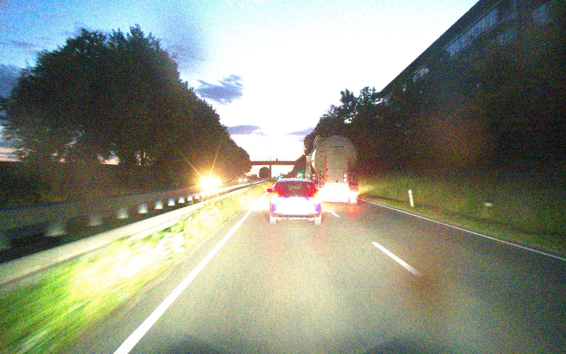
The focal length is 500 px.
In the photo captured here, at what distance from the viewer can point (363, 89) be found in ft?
207

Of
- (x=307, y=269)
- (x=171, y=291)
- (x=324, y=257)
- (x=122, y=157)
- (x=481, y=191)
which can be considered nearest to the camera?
(x=171, y=291)

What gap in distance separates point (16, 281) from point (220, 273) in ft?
12.3

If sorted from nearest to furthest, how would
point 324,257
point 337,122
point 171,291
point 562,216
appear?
point 171,291 → point 324,257 → point 562,216 → point 337,122

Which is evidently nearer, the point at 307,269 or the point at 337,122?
the point at 307,269

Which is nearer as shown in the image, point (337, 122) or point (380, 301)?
point (380, 301)

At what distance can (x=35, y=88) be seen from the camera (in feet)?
110

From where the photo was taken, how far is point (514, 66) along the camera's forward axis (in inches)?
1200

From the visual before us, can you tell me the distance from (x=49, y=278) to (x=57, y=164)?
3511 centimetres

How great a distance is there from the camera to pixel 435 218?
19207 millimetres

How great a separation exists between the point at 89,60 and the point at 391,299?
4192cm

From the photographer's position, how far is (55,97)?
34.3m

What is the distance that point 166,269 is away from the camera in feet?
26.7

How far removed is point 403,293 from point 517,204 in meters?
16.2

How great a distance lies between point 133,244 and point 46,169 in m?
28.9

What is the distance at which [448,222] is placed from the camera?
17.7m

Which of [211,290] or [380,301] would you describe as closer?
[380,301]

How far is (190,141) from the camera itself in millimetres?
74150

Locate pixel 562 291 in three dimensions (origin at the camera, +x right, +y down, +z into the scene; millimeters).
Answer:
(3941, 1545, 7002)

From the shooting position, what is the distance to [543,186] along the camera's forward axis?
2131cm

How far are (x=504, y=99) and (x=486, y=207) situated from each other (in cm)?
926

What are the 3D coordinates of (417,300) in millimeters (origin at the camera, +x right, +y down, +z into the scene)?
(1705, 1502, 6357)

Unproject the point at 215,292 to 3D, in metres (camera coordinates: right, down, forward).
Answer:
(-0.90, 1.47, 6.73)
